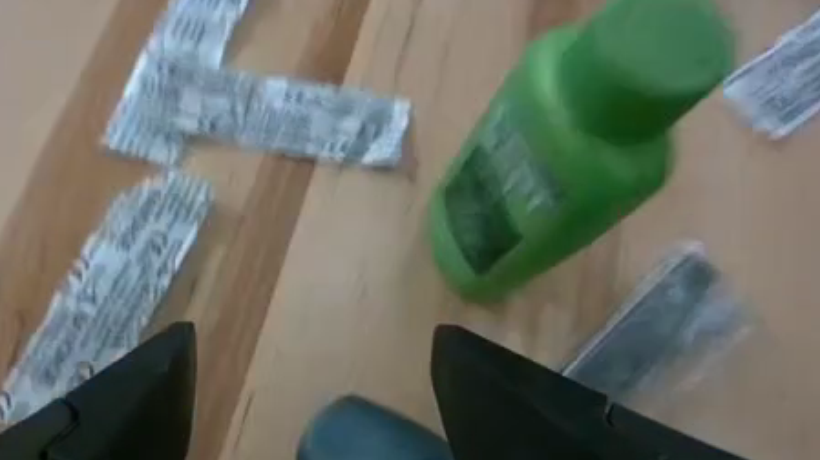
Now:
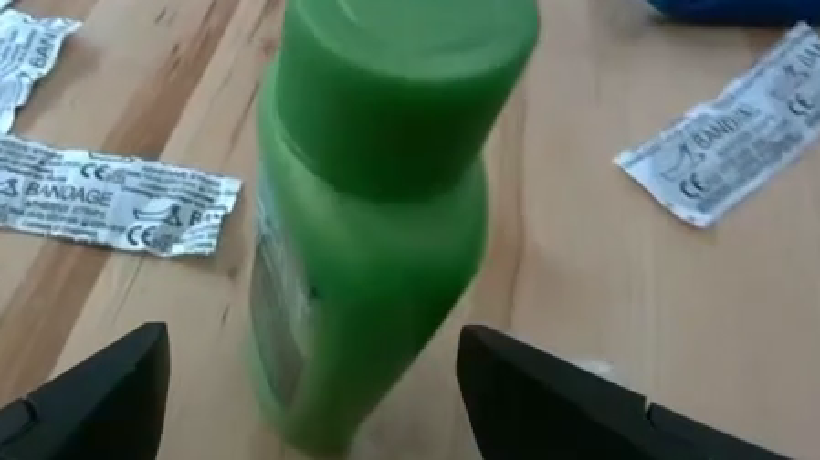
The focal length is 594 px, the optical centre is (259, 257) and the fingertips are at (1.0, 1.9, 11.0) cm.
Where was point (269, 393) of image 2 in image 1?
[462, 263]
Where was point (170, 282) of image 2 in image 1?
[365, 183]
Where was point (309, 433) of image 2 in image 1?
[489, 290]
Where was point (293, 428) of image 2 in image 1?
[479, 286]
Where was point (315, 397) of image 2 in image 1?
[513, 264]
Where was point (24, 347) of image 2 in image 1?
[265, 233]
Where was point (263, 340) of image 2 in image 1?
[464, 226]
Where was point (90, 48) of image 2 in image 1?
out of view
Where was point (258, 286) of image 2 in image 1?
[464, 188]
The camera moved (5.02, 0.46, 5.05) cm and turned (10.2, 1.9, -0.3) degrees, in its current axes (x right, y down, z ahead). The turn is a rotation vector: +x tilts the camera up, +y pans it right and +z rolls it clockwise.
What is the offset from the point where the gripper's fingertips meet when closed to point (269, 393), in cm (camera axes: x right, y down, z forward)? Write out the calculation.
In image 1: (462, 263)
Lens distortion: small
With the camera's turn undone = (462, 263) rotated by (-10.2, -1.9, 0.3) degrees = (443, 370)
Disparity in x = 443 − 269 = 174 px
Pixels from centre = 443 − 259 = 184 px
Depth = (focal length × move right − pixels from centre × move ahead) ÷ disparity = (594 × 5.02 − 184 × 5.05) ÷ 174 = (2981.88 − 929.2) ÷ 174 = 2052.68 ÷ 174 = 11.8 cm
Right of the camera = (x − centre x) × depth ÷ focal length = (269 − 259) × 11.8 ÷ 594 = 0.2 cm
Down from the camera = (y − centre y) × depth ÷ focal length = (393 − 257) × 11.8 ÷ 594 = 2.7 cm
From the fingertips = (right, down, depth) − fingertips = (0.2, 2.7, 11.8) − (1.0, 1.9, 11.0) = (-0.8, 0.8, 0.8) cm
Between the fingers? maybe
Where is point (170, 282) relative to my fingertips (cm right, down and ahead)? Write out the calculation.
In image 1: (365, 183)
Lens distortion: small
With the camera's turn undone = (365, 183) rotated by (-10.2, -1.9, 0.3) degrees = (344, 290)
Disparity in x = 344 − 170 = 174 px
Pixels from centre = 344 − 259 = 85 px
Depth = (focal length × move right − pixels from centre × move ahead) ÷ disparity = (594 × 5.02 − 85 × 5.05) ÷ 174 = (2981.88 − 429.25) ÷ 174 = 2552.63 ÷ 174 = 14.7 cm
Right of the camera = (x − centre x) × depth ÷ focal length = (170 − 259) × 14.7 ÷ 594 = -2.2 cm
Down from the camera = (y − centre y) × depth ÷ focal length = (282 − 257) × 14.7 ÷ 594 = 0.6 cm
From the fingertips = (right, down, depth) − fingertips = (-2.2, 0.6, 14.7) − (1.0, 1.9, 11.0) = (-3.2, -1.3, 3.7) cm
Between the fingers? no
